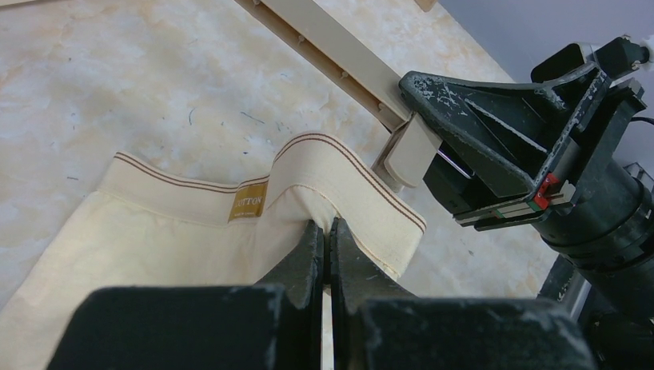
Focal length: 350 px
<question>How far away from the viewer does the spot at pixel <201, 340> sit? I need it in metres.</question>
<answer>~0.031 m.</answer>
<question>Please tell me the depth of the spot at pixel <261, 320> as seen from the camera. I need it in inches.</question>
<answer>~1.3 in.</answer>
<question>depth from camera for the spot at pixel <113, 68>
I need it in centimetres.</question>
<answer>~30.2 cm.</answer>
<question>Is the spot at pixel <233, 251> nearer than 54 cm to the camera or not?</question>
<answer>Yep.</answer>
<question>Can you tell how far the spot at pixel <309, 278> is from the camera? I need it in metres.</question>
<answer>~0.085 m.</answer>
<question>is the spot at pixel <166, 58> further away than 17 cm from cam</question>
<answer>Yep.</answer>
